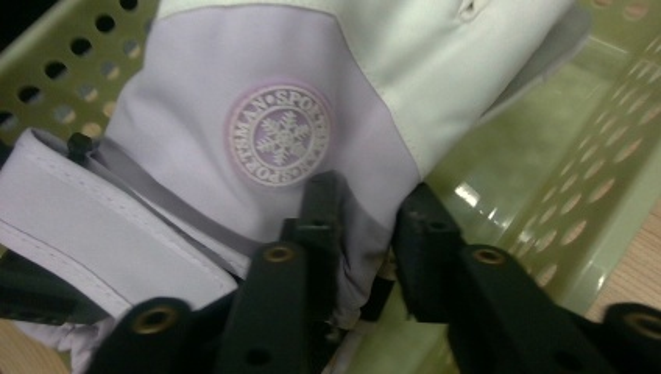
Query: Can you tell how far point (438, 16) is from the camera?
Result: 90 millimeters.
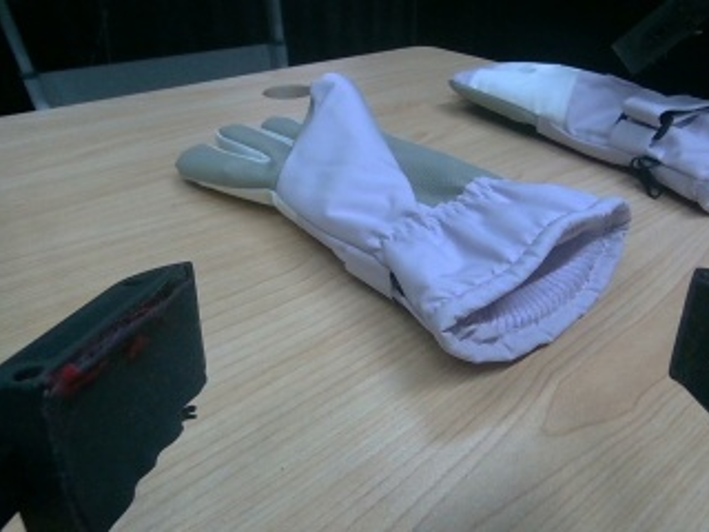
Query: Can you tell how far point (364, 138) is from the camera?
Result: 231 millimeters.
